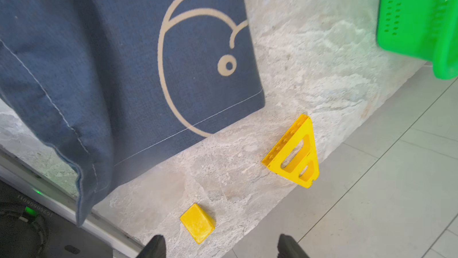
[request] Does the small yellow block fit in 9cm of space side to side? (yes/no)
[reply] Yes
[request] Please compute the straight-line distance between the small yellow block near column 198, row 223 and the cloth near column 88, row 55. (in centimeters)
[reply] Approximately 22.0cm
